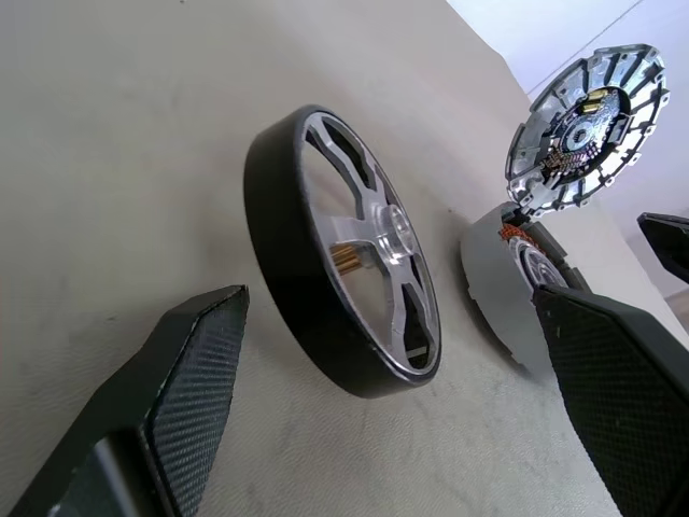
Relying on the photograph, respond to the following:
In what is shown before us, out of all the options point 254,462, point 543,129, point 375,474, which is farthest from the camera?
point 543,129

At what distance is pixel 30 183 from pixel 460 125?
1.046ft

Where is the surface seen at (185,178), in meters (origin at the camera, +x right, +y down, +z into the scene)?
(-0.046, -0.024, 0.122)

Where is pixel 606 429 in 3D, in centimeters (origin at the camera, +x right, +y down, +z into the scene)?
(4.7, 3.0, 7.4)

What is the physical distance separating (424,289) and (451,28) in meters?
0.535

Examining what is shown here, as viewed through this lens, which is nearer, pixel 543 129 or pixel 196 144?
pixel 196 144

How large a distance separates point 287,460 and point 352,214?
0.100 meters

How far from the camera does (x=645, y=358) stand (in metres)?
0.065

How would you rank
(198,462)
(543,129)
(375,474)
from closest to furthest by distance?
(198,462) → (375,474) → (543,129)

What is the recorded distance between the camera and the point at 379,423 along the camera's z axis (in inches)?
4.90

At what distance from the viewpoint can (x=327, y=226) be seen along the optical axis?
0.097 m

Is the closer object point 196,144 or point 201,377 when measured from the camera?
point 201,377

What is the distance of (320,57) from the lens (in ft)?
0.761

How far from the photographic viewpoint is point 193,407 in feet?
0.225

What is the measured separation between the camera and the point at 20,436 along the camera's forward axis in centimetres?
6.9

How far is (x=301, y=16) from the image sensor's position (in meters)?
0.245

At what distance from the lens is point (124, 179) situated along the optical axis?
0.356 feet

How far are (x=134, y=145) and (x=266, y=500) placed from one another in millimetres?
97

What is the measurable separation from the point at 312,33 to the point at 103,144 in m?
0.173

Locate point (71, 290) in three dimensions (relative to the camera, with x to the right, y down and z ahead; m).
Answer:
(-0.056, 0.006, 0.086)

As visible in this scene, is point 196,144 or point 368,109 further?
point 368,109

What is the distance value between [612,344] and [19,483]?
0.100 meters

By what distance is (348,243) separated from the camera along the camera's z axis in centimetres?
10.6
